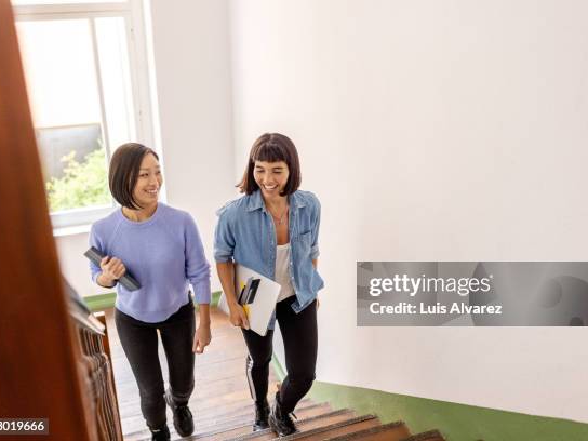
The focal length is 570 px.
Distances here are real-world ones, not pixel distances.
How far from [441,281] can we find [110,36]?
3.13m

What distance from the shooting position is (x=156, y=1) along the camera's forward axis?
3681mm

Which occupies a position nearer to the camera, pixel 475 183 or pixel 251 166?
pixel 475 183

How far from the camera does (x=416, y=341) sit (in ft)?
7.20

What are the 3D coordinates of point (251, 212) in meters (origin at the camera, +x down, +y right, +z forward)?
(-0.03, -0.16, 2.13)

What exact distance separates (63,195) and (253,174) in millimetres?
2846

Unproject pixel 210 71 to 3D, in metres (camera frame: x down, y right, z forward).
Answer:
(-1.04, -0.58, 3.94)

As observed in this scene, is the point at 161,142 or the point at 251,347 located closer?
the point at 251,347

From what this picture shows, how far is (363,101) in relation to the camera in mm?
2239

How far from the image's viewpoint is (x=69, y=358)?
62cm

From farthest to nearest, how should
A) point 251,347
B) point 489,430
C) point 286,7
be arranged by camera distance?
point 286,7, point 251,347, point 489,430

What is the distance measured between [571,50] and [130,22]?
326cm

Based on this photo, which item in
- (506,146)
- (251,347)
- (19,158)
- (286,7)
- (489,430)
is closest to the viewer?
(19,158)

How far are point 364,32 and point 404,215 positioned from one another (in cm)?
71

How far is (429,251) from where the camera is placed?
2001 millimetres

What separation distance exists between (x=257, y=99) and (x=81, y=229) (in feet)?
5.60

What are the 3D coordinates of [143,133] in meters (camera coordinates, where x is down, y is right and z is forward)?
(-0.64, -1.10, 4.15)

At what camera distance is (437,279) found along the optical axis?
79.0 inches

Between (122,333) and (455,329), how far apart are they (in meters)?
1.24

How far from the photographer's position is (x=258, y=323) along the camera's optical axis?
2225 millimetres

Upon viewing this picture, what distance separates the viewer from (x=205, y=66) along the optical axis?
155 inches

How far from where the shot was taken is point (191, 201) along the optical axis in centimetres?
417
